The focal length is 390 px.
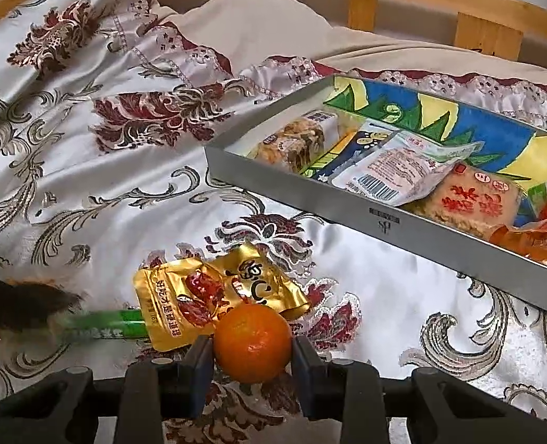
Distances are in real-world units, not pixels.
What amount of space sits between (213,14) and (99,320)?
21.28 inches

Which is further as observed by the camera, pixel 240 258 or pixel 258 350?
pixel 240 258

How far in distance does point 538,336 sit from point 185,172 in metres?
0.334

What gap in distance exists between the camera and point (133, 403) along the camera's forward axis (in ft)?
0.229

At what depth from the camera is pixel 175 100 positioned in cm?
44.3

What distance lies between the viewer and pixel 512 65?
0.486 m

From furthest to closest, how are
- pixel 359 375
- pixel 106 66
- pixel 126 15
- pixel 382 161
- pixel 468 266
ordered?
1. pixel 126 15
2. pixel 106 66
3. pixel 382 161
4. pixel 468 266
5. pixel 359 375

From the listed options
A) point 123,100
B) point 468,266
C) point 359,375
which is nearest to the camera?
point 359,375

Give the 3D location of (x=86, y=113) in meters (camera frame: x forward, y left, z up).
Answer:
(0.394, 0.209, 0.127)

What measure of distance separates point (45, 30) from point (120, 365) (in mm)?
514

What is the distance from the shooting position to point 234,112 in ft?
1.471

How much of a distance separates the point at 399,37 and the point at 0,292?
26.91 inches

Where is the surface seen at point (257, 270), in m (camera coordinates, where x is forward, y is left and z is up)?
(0.257, 0.010, -0.032)

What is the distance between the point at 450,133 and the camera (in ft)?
1.357

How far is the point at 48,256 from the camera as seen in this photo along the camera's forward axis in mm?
276

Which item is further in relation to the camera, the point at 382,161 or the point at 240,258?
the point at 382,161

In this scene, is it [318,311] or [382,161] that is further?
[382,161]

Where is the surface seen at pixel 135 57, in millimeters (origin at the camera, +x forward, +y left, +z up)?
(507, 196, 243)

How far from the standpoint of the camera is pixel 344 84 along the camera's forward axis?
0.501m

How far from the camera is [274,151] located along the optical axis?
347 millimetres

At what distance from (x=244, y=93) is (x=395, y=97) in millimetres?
195

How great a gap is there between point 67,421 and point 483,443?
7.7cm

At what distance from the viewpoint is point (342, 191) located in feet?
0.932
